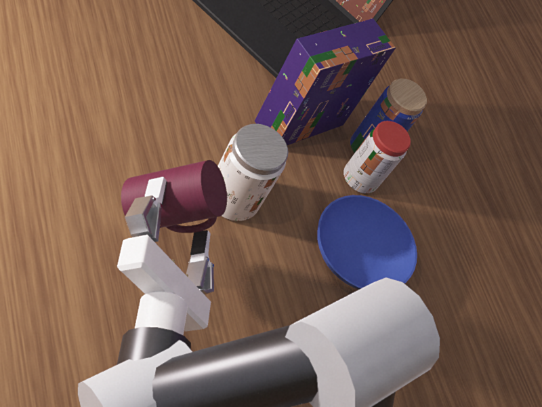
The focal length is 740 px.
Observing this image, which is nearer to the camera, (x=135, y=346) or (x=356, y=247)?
(x=135, y=346)

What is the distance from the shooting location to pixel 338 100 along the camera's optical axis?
46.62 inches

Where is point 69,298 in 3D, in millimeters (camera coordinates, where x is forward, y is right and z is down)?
(974, -264, 124)

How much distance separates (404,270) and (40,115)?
59.4 cm

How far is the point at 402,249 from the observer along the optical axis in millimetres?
1164

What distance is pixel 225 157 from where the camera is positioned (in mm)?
1037

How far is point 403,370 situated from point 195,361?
20.7 cm

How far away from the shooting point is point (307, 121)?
118.6cm

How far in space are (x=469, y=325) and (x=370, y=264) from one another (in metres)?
0.183

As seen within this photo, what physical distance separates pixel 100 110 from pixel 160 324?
45.0 centimetres

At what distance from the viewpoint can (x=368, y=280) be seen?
113.6 cm

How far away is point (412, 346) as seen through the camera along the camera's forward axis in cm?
68.2

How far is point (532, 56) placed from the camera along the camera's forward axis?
1574 millimetres

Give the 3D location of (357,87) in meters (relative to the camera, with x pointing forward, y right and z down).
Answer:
(1.182, 0.137, -0.184)

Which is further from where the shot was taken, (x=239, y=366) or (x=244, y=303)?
(x=244, y=303)

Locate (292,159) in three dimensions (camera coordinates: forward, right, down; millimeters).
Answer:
(1216, 35, -71)

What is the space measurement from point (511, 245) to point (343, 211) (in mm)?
324

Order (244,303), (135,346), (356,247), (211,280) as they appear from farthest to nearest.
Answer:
(356,247) > (244,303) > (211,280) > (135,346)

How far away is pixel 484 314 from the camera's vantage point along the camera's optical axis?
118.4cm

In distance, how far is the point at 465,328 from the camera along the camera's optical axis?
115.7 cm

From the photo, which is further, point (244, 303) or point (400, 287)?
point (244, 303)

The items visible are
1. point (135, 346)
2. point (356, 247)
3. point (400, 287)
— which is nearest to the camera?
point (400, 287)

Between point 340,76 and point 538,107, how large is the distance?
1.901 ft
